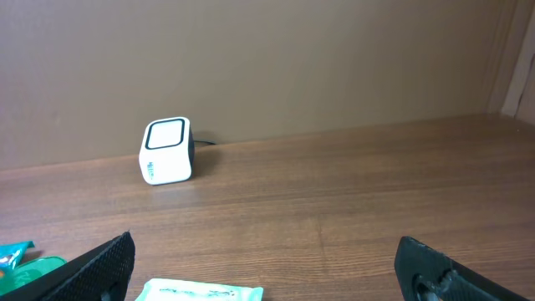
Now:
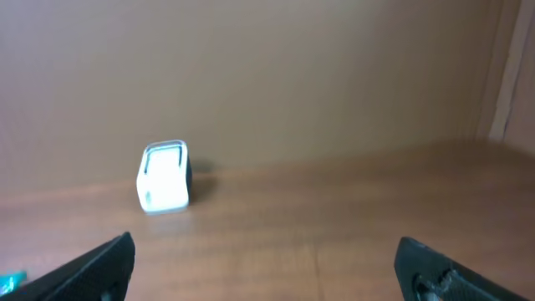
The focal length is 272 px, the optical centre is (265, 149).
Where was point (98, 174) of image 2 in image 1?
[100, 147]
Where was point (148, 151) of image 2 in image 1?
[150, 127]
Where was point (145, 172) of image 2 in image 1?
[147, 147]
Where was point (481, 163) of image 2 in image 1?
[491, 138]
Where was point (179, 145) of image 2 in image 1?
[181, 122]
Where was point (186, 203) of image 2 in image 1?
[189, 176]
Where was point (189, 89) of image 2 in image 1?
[190, 60]
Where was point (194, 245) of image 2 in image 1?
[197, 217]
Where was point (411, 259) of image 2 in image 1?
on the gripper
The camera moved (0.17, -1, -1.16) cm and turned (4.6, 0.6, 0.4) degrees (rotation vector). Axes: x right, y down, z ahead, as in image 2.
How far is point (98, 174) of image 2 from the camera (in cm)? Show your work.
Same point in image 1: (100, 147)
Lens distortion: small
Corrected for the turn = (100, 147) rotated by (-4.6, -0.6, -0.4) degrees = (96, 170)
Shift in y = 170 - 174 = -4 px, too small to triangulate
Depth: about 64.2 cm
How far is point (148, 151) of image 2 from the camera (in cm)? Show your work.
Same point in image 1: (150, 127)
Lens distortion: small
Corrected for the turn = (150, 127) rotated by (-4.6, -0.6, -0.4) degrees = (147, 150)
Shift in x = 147 - 148 = -1 px, too small to triangulate
Depth: about 55.7 cm
